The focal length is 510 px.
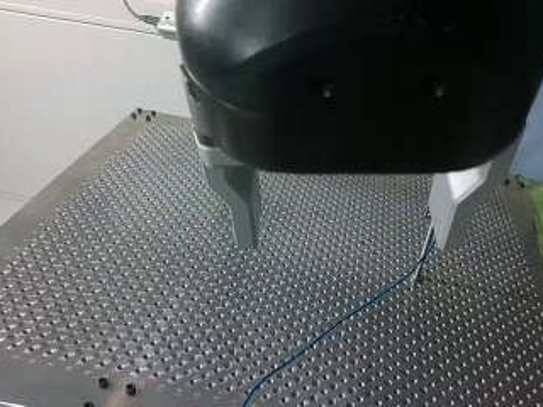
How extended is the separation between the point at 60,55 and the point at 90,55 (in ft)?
0.32

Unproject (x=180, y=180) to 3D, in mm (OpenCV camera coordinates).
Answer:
(-156, -39, 905)

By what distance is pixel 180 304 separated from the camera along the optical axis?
0.65 m

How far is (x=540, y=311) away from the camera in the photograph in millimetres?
690

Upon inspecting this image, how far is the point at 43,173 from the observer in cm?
187.6

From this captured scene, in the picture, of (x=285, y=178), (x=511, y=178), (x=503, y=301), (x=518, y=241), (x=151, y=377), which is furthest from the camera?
(x=511, y=178)

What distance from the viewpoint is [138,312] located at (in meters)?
0.63

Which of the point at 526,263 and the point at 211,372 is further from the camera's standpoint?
the point at 526,263

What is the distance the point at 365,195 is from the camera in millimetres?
915

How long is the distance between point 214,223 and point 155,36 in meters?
0.91

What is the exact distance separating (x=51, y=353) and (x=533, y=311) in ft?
2.00

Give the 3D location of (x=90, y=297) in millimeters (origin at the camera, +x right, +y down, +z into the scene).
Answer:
(-221, 116, 650)

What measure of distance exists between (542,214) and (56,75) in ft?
4.69

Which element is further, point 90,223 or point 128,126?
point 128,126

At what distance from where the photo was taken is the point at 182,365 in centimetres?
57.2

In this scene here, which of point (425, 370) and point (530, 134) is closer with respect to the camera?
point (425, 370)

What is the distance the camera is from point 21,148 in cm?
184.0

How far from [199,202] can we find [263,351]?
0.33 m

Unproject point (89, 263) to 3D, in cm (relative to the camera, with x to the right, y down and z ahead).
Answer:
(-24.1, 8.0, 70.3)

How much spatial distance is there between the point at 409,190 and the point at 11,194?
157.4 centimetres

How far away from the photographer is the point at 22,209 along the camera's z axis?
79.2cm

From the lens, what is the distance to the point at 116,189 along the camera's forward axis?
33.95 inches

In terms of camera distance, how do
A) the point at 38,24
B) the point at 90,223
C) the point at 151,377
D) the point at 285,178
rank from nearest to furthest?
the point at 151,377, the point at 90,223, the point at 285,178, the point at 38,24
